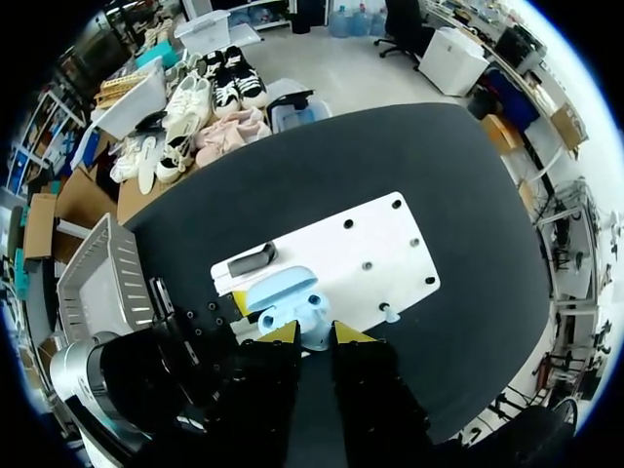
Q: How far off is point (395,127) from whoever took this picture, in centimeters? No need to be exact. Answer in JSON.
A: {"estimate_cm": 32}
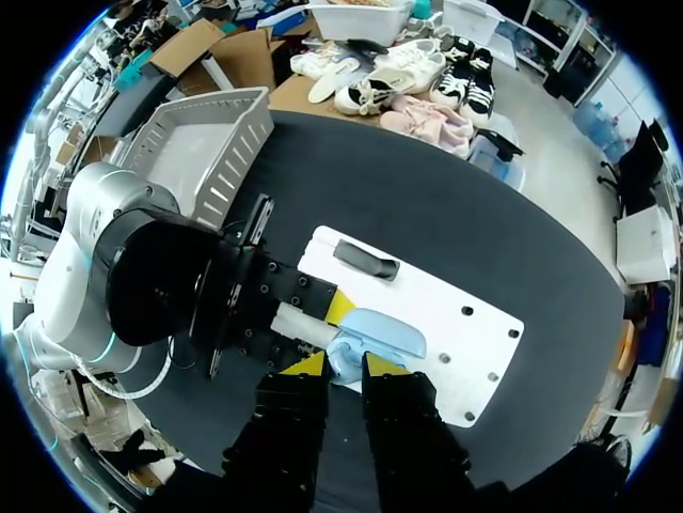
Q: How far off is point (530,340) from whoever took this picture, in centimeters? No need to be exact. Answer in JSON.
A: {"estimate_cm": 22}
